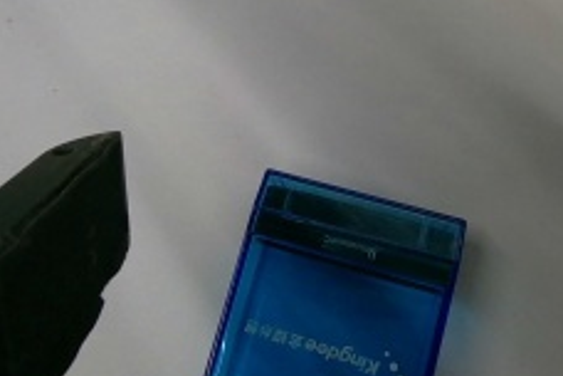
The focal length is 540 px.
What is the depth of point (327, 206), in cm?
13.0
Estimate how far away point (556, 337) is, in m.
0.131
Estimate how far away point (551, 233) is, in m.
0.142
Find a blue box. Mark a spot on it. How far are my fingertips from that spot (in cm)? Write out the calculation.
Where the fingertips would meet: at (348, 147), depth ≈ 11.2 cm
Blue box: at (339, 312), depth ≈ 12.0 cm
Forward = object depth - fingertip depth = 12.0 - 11.2 = 0.8 cm
Right of the fingertips ≈ -0.1 cm
Down from the fingertips ≈ 3.7 cm
Straight-line distance = √(forward² + right² + down²) = √(0.8² + (-0.1)² + 3.7²) = 3.8 cm
